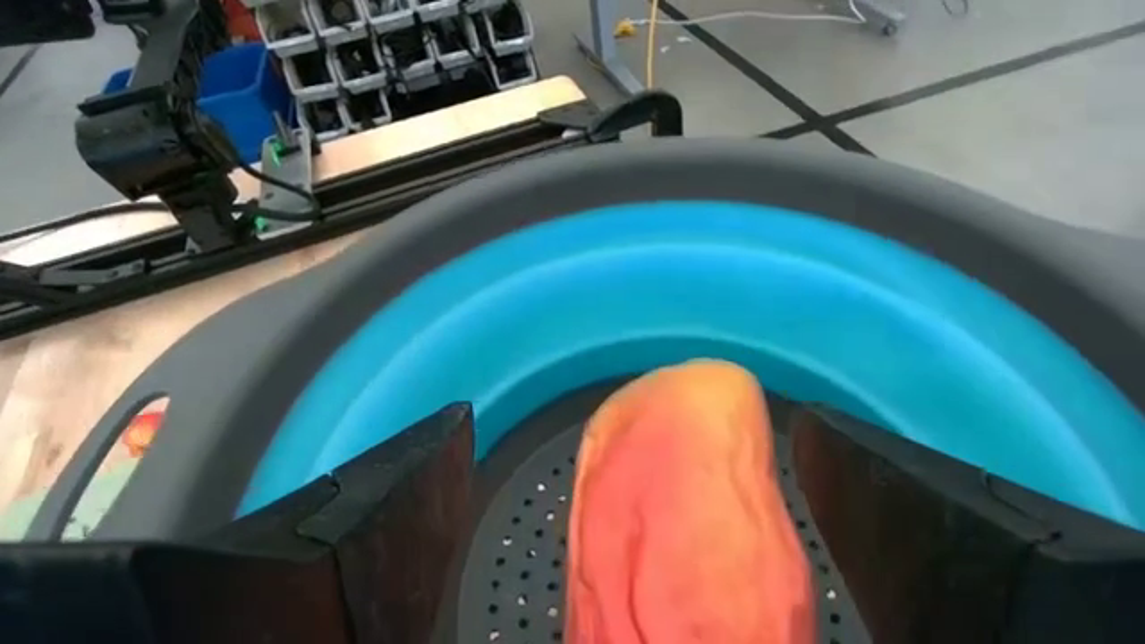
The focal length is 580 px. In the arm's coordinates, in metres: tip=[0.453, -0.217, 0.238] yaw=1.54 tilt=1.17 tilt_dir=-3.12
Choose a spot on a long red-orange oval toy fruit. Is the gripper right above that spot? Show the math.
Long red-orange oval toy fruit: pixel (689, 573)
Where the gripper would land: (637, 491)
Gap right in the picture: about 0.009 m
Gap up in the picture: about -0.018 m
Picture right, in the arm's axes = (cos(yaw), sin(yaw)) = (cos(1.54), sin(1.54)) = (0.031, 1.000)
Picture up, in the arm's axes = (-sin(yaw), cos(yaw)) = (-1.000, 0.031)
Move = gap right * picture right + gap up * picture up = 0.009 * (0.031, 1.000) + (-0.018) * (-1.000, 0.031) = (0.018, 0.008) m
Goal = tip + move = (0.453, -0.217) + (0.018, 0.008) = (0.471, -0.209) m
Distance to move = sqrt(0.018^2 + 0.008^2) = 0.01970 m
Lined up (within 0.02 m)? 0.01970 < 0.02, so yes
